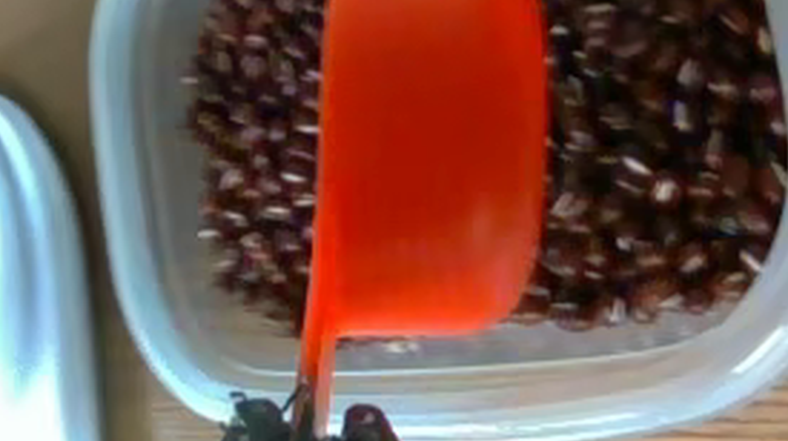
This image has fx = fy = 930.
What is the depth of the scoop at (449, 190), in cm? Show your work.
Actual span ≈ 2.7 cm
Edge pixels: (318, 181), (541, 197)
Apparent span = √((541 − 318)² + (197 − 181)²) = 224 px
Distance = focal length × actual span / apparent span = 930 × 2.7 / 224 = 11.2 cm
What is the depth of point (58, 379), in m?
0.338
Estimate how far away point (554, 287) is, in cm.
17.1
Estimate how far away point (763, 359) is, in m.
0.120
